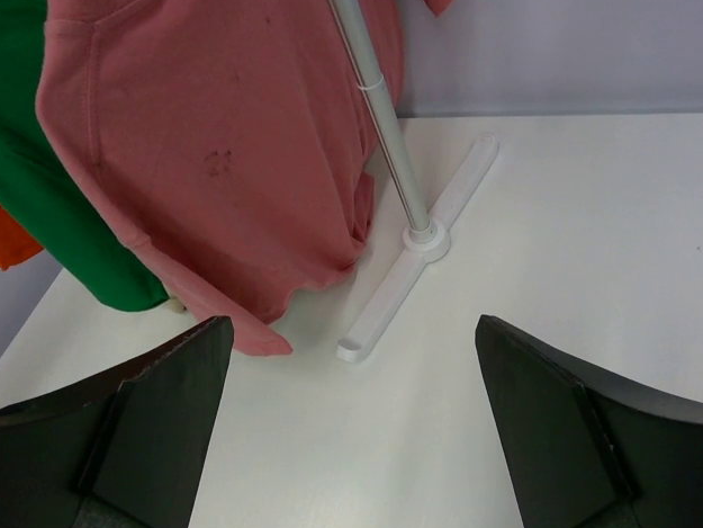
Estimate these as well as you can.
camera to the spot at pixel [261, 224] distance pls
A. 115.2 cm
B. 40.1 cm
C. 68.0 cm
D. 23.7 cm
B. 40.1 cm
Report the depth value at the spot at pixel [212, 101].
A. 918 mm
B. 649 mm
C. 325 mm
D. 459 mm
C. 325 mm
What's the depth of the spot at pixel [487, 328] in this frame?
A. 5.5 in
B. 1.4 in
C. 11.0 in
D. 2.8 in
A. 5.5 in
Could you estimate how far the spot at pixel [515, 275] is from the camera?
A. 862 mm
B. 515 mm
B. 515 mm
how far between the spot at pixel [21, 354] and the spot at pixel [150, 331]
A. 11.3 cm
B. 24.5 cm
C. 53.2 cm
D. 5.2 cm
B. 24.5 cm
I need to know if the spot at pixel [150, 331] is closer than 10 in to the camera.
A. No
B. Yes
A. No
